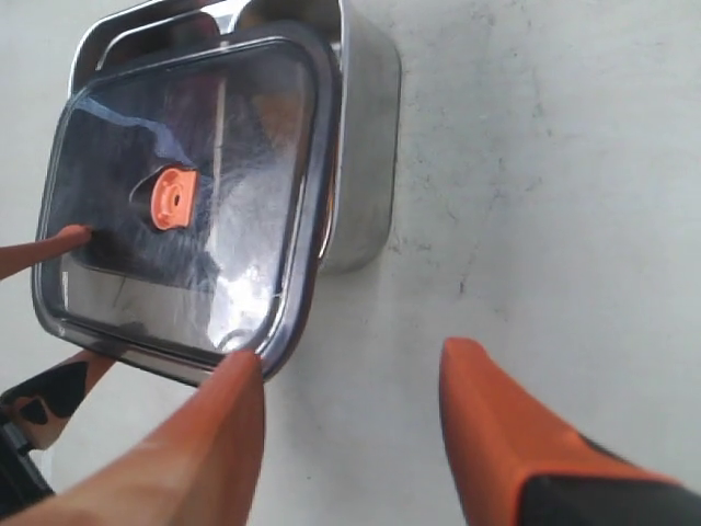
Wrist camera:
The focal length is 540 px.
Query: Camera distance of the surface at (x=187, y=389) (centimetres)? No need to be exact.
Result: about 36cm
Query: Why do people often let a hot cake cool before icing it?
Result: So the icing doesn't melt.
Query: Is the lid at (x=219, y=166) at less than 10cm from the camera?
Result: no
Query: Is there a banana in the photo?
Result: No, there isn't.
Query: What's the z-distance of the surface at (x=223, y=140) from the camera (centimetres)? No need to be exact.
Result: about 23cm
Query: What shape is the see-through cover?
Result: A rectangle with rounded corners.
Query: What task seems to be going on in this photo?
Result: A gripper seems to be putting a lid on a metal container or taking it off.
